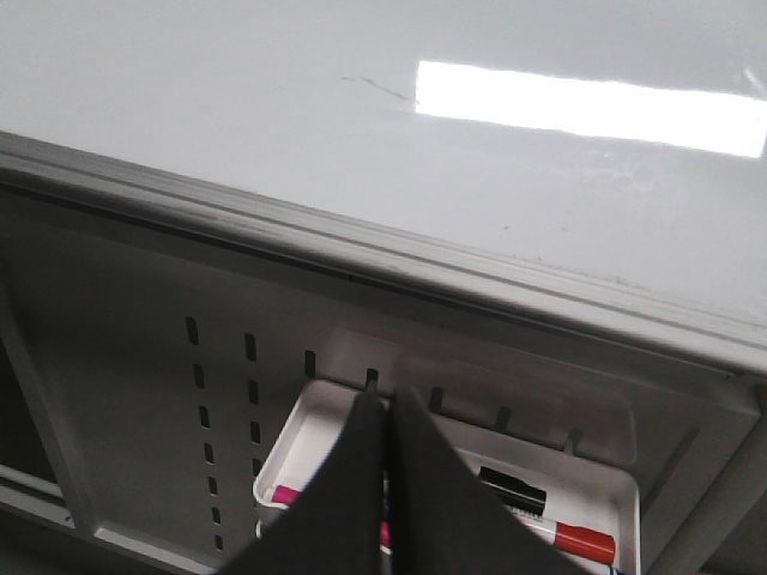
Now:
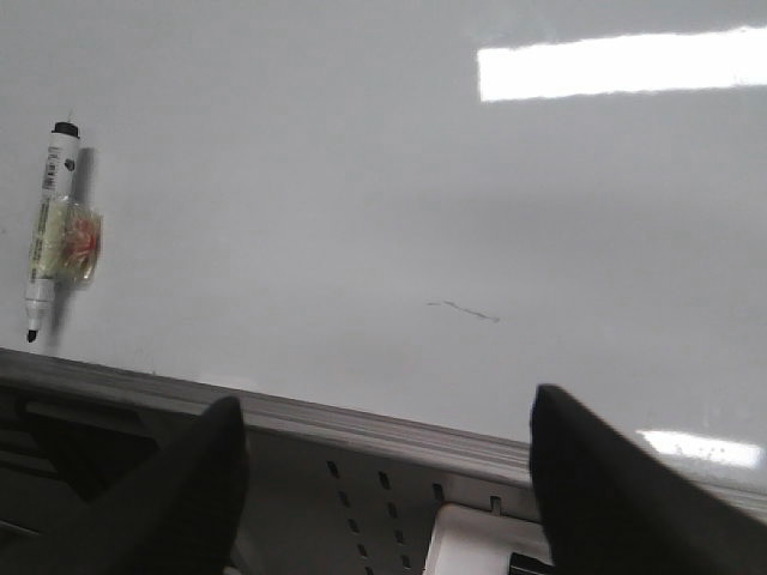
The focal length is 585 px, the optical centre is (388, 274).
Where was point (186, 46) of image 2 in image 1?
out of view
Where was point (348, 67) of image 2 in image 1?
out of view
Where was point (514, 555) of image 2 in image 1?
hidden
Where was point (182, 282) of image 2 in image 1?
[40, 22]
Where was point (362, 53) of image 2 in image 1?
out of view
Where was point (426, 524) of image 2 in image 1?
[284, 410]
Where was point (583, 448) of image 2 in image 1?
on the gripper
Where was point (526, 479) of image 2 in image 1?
[422, 274]
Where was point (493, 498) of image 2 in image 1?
[370, 372]
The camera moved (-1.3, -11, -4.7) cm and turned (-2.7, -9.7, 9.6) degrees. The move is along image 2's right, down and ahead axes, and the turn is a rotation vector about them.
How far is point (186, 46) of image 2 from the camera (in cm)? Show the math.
Match in image 1: out of view, so can't triangulate
Depth ≈ 35.7 cm
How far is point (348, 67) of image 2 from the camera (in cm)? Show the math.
Match in image 1: out of view, so can't triangulate
Depth ≈ 32.4 cm
